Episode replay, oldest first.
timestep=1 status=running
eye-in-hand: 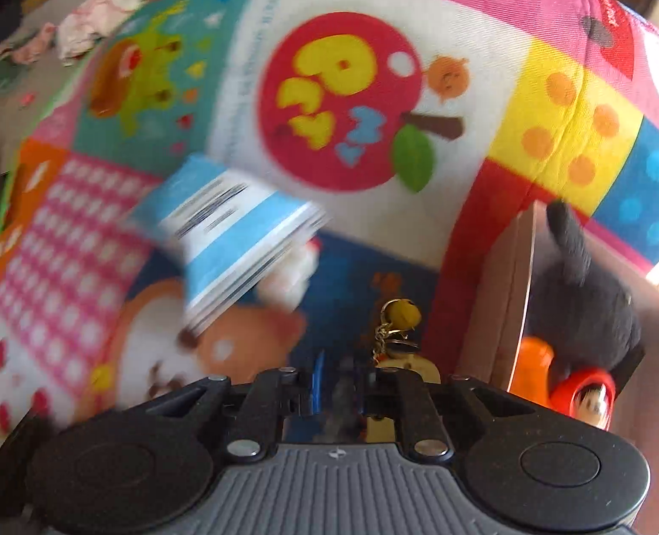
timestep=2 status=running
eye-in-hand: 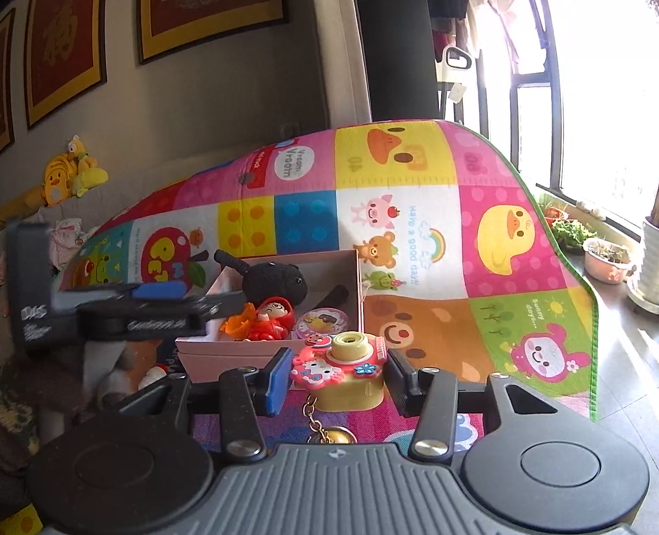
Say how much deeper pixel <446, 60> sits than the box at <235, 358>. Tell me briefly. About 84.5 cm.
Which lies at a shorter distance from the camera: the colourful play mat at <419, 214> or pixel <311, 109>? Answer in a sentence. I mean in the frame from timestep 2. It looks like the colourful play mat at <419, 214> is nearer.
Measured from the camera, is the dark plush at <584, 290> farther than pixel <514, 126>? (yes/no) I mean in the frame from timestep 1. no
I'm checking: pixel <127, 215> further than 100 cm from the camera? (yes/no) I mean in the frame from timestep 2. no
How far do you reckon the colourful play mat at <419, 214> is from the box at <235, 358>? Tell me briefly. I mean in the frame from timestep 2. Around 34.6 cm, point to point.
